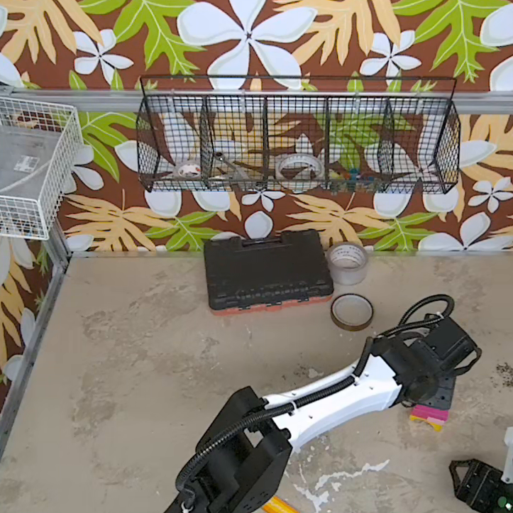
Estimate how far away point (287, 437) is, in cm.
55.8
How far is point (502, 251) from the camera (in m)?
1.271
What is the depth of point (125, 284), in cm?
118.5
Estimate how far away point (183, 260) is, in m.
1.231
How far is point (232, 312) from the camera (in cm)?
109.3
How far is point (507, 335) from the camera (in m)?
1.088
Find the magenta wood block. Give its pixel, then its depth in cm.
(439, 416), 91.4 cm
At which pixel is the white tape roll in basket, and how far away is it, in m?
(288, 166), 0.994 m
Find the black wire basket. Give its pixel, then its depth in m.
(293, 133), 0.987 m
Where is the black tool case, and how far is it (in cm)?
(287, 268), 115.4 cm
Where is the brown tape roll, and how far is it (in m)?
(350, 312), 1.111 m
